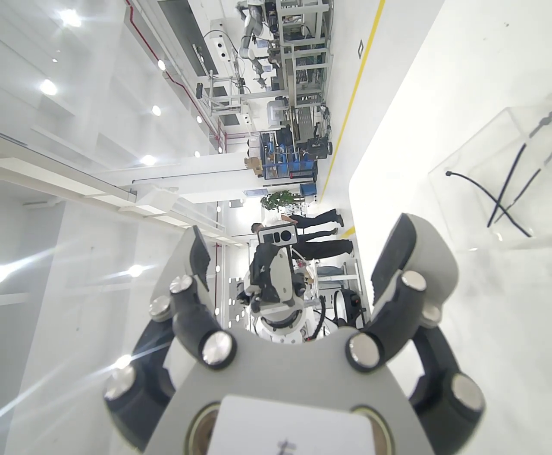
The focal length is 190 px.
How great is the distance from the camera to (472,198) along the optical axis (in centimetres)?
20.8

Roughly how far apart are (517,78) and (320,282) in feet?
11.207

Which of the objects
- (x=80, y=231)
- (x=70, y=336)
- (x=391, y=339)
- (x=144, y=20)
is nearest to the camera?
(x=391, y=339)

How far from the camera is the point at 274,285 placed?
18.2cm

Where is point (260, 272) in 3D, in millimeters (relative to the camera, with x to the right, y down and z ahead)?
(-31, 58, 185)

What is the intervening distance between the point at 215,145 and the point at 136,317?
5148 mm

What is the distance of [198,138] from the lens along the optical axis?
6.034 m

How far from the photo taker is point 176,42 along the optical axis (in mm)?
5038

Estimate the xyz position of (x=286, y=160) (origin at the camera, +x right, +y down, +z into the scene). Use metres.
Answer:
(-0.161, -1.401, 5.144)

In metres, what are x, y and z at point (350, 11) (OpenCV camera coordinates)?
(0.662, -2.287, 2.183)

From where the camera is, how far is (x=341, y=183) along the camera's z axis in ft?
10.469

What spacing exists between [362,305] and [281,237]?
2.765 metres

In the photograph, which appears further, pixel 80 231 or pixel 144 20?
pixel 144 20

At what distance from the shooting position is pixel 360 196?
1.825ft

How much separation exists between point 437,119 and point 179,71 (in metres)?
7.171

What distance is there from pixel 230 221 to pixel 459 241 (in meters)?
7.287

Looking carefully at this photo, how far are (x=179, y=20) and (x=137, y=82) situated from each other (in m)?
1.886

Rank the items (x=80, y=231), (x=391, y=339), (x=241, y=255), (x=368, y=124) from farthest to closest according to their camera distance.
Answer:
(x=241, y=255)
(x=80, y=231)
(x=368, y=124)
(x=391, y=339)

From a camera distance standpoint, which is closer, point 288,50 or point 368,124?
point 368,124

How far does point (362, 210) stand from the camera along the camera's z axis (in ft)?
1.791

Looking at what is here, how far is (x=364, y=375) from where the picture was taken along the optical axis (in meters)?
0.054

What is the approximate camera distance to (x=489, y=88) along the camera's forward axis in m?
0.183

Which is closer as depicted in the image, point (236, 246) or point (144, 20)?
point (144, 20)
